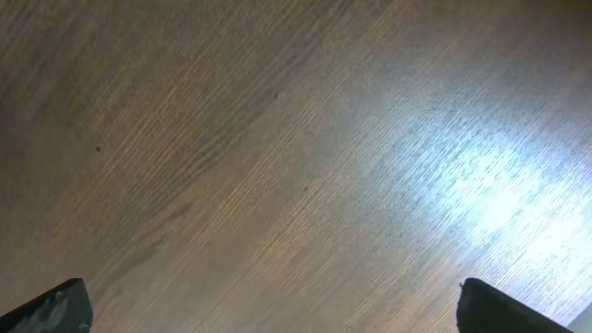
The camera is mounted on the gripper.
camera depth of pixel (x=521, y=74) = 30.7 cm
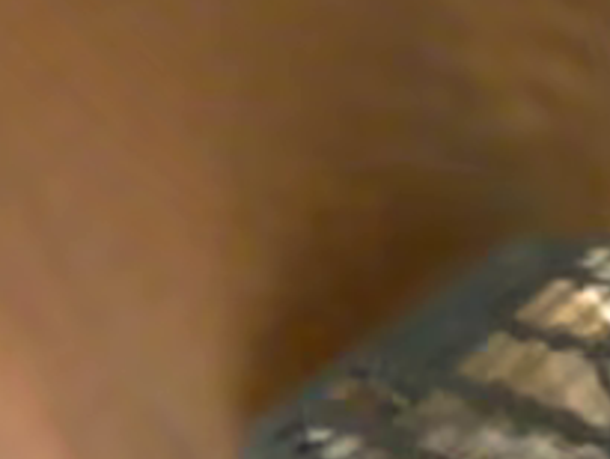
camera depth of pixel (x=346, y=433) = 41.3 cm
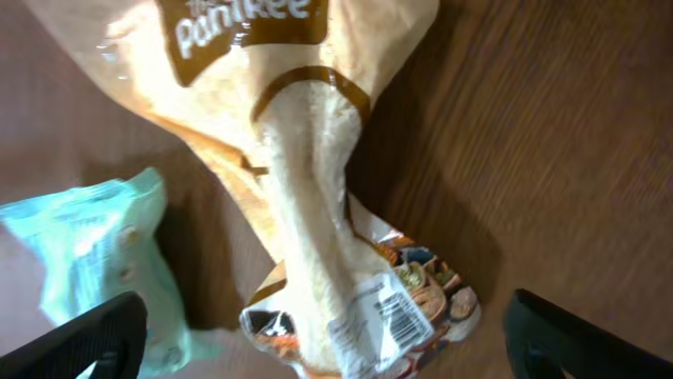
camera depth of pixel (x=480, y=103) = 15.5 cm
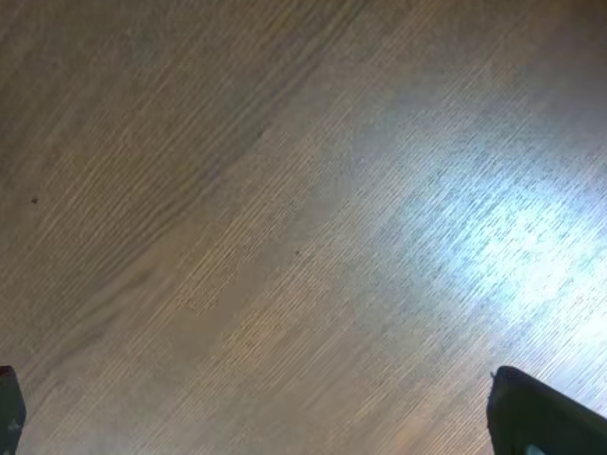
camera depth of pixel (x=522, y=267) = 33.5 cm
